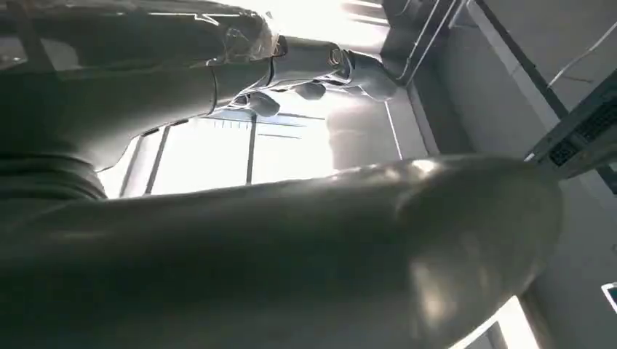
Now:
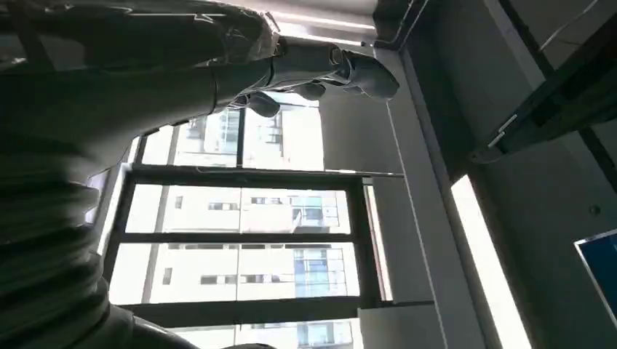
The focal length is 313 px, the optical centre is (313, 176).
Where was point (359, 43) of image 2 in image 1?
hidden
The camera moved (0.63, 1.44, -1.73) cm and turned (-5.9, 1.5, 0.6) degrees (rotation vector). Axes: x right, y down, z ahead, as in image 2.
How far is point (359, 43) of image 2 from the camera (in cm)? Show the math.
Match in image 1: hidden, so can't triangulate
Depth by eye ≈ 324.3 cm
